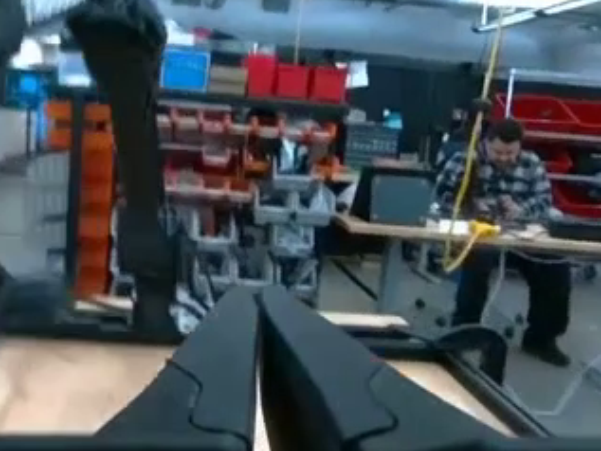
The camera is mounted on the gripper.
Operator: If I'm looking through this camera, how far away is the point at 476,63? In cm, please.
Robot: Approximately 489.5 cm.
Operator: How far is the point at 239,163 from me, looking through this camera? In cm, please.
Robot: Its depth is about 229.5 cm.
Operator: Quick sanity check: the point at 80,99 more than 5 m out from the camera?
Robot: No.
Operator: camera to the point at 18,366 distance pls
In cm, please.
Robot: Looks like 62.3 cm.
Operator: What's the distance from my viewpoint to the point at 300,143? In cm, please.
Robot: That's 230.9 cm.
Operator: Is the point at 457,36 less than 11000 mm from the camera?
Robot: Yes.
